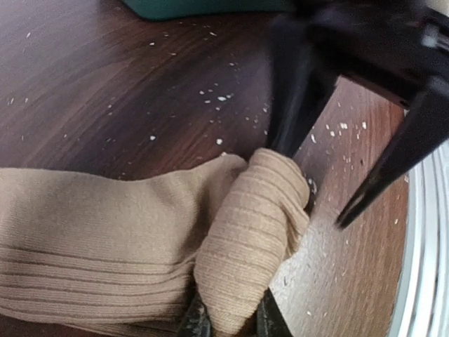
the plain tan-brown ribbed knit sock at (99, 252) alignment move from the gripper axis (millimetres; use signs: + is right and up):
[-61, +17]
